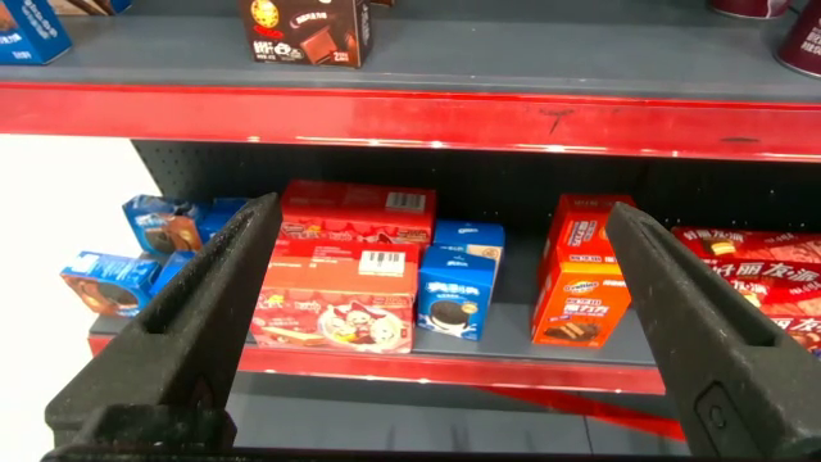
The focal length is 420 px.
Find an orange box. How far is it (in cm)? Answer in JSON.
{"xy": [579, 277], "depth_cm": 54.0}
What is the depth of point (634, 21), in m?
0.399
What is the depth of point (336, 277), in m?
0.531
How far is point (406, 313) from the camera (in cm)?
54.3
